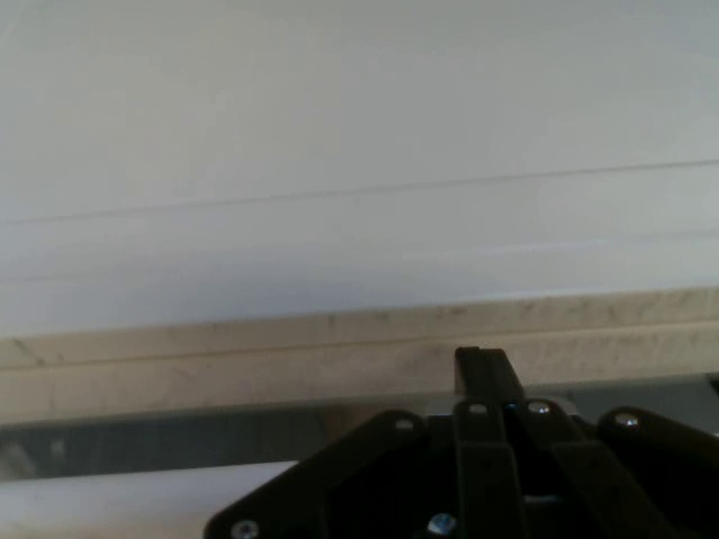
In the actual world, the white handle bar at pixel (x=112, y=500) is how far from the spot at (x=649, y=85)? approximately 250 mm
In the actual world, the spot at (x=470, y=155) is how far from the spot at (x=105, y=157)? approximately 143 mm
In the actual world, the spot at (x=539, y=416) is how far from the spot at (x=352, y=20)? approximately 247 mm
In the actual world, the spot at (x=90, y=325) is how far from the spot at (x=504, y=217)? approximately 141 mm
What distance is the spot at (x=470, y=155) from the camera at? approximately 258 mm
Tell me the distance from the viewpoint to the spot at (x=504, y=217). approximately 235 mm
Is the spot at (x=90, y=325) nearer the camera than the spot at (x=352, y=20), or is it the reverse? the spot at (x=90, y=325)
